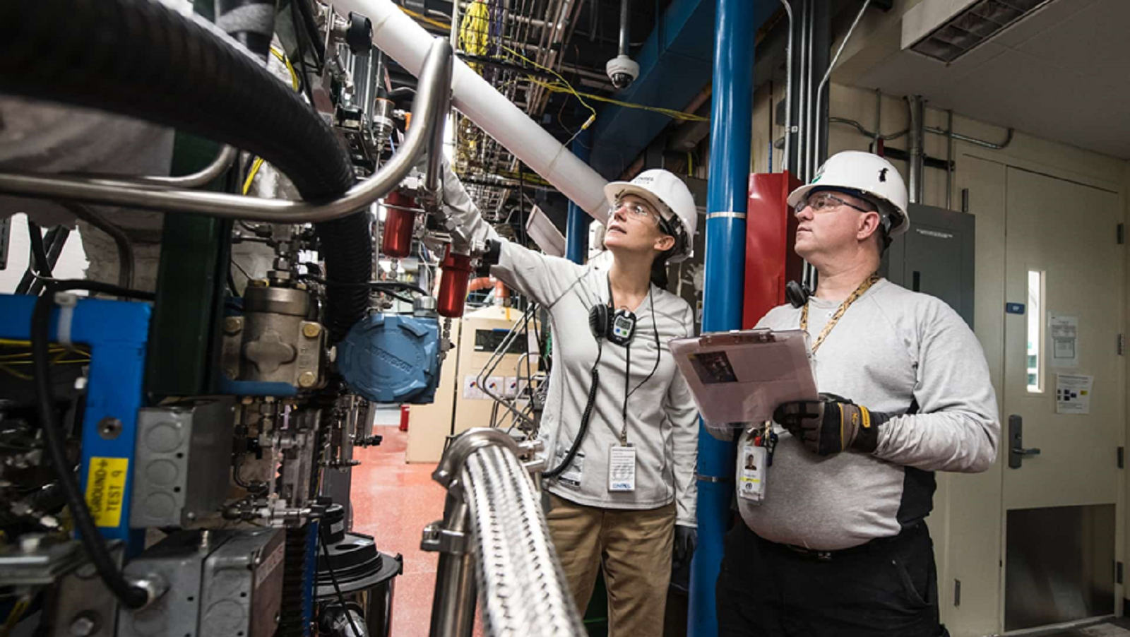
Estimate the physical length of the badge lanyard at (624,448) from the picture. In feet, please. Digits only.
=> 1.6
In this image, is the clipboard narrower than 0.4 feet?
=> no
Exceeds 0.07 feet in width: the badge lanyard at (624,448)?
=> no
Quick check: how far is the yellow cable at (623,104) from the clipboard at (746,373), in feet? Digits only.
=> 5.9
